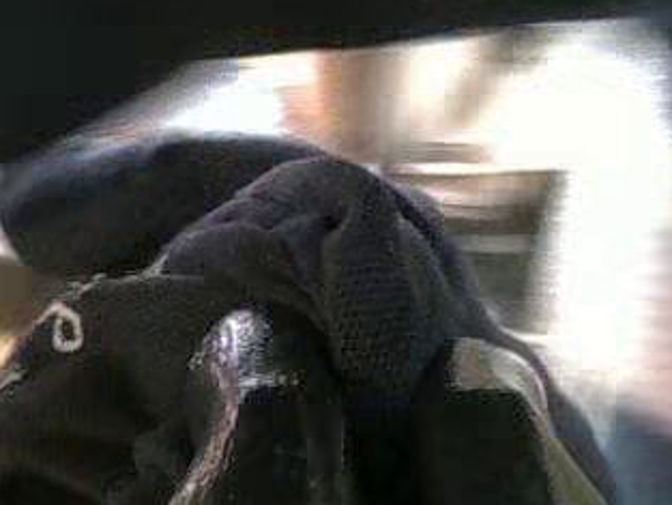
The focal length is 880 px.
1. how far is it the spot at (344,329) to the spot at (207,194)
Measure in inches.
about 2.3 in
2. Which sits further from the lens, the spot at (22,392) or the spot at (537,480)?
the spot at (22,392)
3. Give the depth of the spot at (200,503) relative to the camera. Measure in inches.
about 2.5 in
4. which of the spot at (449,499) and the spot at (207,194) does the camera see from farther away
the spot at (207,194)
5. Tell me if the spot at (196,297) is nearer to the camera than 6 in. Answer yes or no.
yes
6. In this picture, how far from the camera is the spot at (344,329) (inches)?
about 3.4 in
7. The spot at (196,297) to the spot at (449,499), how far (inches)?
about 1.8 in
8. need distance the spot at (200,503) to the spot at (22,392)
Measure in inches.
about 2.2 in
